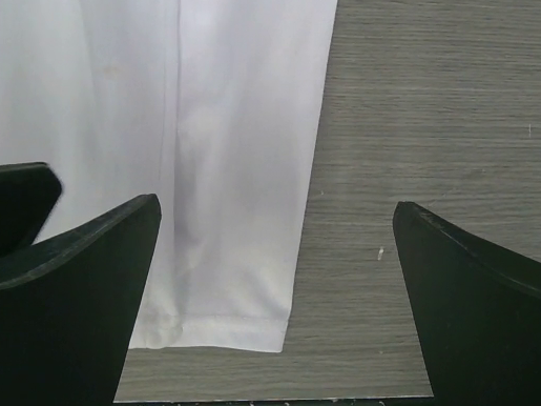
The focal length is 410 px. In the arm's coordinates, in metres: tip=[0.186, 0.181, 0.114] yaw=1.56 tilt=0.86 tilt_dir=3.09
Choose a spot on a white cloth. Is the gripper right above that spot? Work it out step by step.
White cloth: pixel (162, 37)
Going straight down, the gripper lands at: (269, 189)
Offset right in the picture ≈ -0.065 m
Offset up in the picture ≈ 0.090 m
Picture right, in the arm's axes = (cos(yaw), sin(yaw)) = (cos(1.56), sin(1.56)) = (0.011, 1.000)
Picture up, in the arm's axes = (-sin(yaw), cos(yaw)) = (-1.000, 0.011)
Move = offset right · picture right + offset up · picture up = -0.065 · (0.011, 1.000) + 0.090 · (-1.000, 0.011) = (-0.091, -0.064) m
Target = tip + move = (0.186, 0.181) + (-0.091, -0.064) = (0.095, 0.117) m
Length of the move = √((-0.091)² + (-0.064)²) = 0.111 m
Lined up (within 0.02 m)? 0.111 ≥ 0.02, so no
